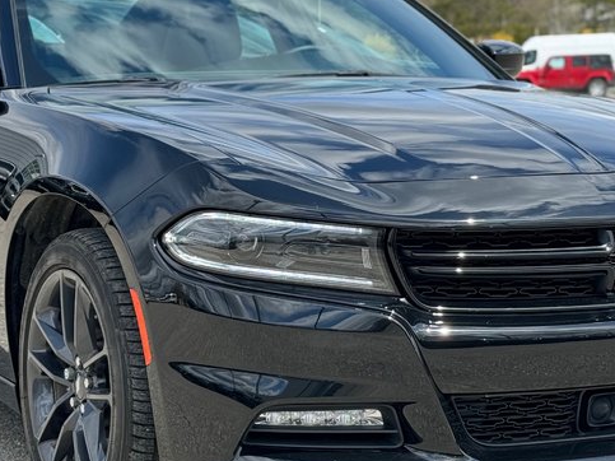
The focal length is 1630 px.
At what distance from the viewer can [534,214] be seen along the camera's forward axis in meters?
3.51

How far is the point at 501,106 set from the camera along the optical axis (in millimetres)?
4308

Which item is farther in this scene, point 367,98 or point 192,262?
point 367,98

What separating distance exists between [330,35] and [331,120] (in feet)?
3.86

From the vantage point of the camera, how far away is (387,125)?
397 cm

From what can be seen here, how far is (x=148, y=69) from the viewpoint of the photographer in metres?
4.69

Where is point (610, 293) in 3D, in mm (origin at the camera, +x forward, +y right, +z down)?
(3589, 663, 138)

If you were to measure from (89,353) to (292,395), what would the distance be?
692 mm

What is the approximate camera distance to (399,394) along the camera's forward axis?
136 inches

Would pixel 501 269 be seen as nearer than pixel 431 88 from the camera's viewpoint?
Yes

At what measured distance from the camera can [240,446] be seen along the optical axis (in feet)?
11.5

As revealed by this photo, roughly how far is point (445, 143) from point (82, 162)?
877mm

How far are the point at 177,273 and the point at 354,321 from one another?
411 millimetres

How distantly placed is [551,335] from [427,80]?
1565mm

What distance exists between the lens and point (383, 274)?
136 inches

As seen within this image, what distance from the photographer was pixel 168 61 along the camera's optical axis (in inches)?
187

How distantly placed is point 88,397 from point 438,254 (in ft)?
3.24

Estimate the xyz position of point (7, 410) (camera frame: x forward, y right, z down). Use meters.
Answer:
(5.44, -1.00, 0.60)

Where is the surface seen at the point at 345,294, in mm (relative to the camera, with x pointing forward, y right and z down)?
(3447, 80, 136)

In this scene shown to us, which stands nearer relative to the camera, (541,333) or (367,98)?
(541,333)

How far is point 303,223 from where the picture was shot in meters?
3.46
